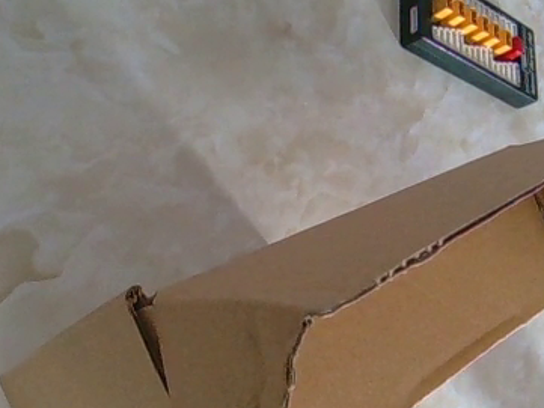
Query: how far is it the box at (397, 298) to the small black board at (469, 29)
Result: The distance is about 346 millimeters.
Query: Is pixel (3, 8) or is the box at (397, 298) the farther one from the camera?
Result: My answer is pixel (3, 8).
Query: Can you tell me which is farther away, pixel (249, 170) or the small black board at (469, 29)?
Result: The small black board at (469, 29) is farther.
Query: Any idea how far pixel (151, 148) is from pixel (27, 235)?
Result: 75 millimeters or so.
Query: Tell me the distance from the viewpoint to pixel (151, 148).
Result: Estimated at 296 millimeters.
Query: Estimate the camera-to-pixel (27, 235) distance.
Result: About 251 millimeters from the camera.
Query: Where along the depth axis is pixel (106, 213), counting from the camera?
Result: It's roughly 274 millimeters from the lens.
